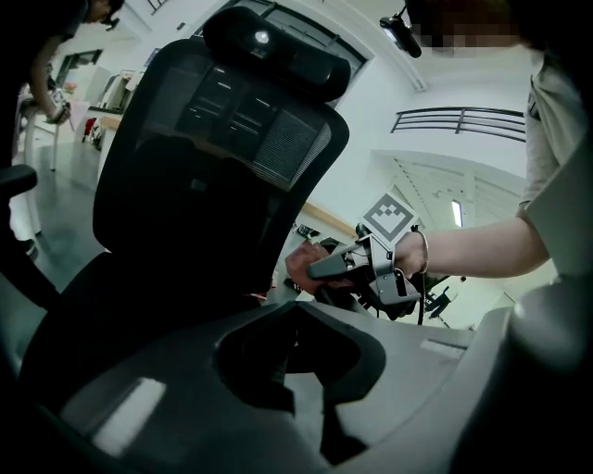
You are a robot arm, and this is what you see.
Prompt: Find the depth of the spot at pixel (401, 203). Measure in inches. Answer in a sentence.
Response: Looking through the camera, the spot at pixel (401, 203) is about 6.6 inches away.

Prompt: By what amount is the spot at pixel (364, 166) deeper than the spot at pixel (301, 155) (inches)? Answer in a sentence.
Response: The front-to-back separation from the spot at pixel (301, 155) back to the spot at pixel (364, 166) is 97.4 inches.

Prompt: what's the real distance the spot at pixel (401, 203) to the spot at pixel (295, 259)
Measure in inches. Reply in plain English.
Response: Straight-line distance, the spot at pixel (401, 203) to the spot at pixel (295, 259): 8.1 inches.

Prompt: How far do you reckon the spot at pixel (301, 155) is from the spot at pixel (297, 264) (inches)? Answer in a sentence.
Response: distance from the spot at pixel (301, 155) to the spot at pixel (297, 264) is roughly 9.4 inches

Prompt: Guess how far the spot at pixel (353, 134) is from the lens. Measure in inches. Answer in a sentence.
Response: The camera depth at the spot at pixel (353, 134) is 94.0 inches.

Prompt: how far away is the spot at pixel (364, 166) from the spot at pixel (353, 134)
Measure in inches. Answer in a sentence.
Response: The 3D distance between the spot at pixel (353, 134) and the spot at pixel (364, 166) comes to 28.7 inches.

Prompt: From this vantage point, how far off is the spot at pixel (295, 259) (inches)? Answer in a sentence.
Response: The estimated depth of the spot at pixel (295, 259) from the camera is 10.8 inches.

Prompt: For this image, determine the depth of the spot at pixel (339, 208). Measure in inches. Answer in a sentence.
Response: The spot at pixel (339, 208) is at a depth of 121.9 inches.

